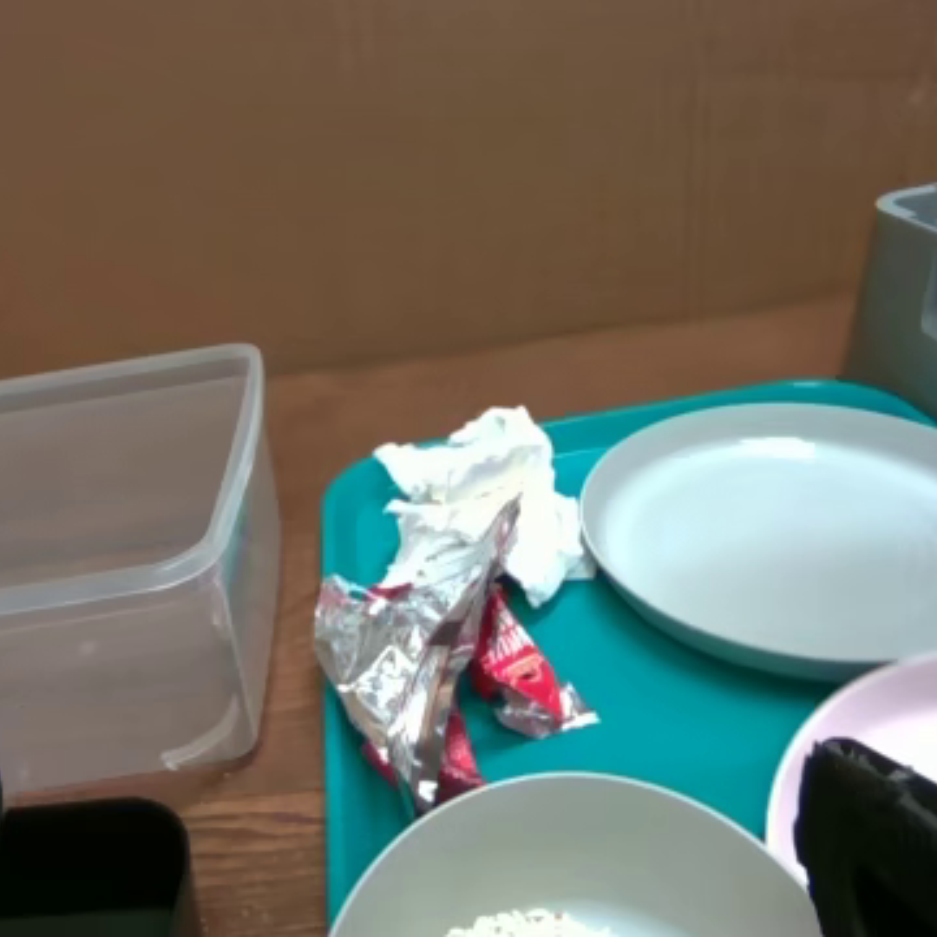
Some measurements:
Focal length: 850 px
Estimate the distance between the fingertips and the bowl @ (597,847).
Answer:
approx 16 cm
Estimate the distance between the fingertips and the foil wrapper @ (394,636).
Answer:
approx 20 cm
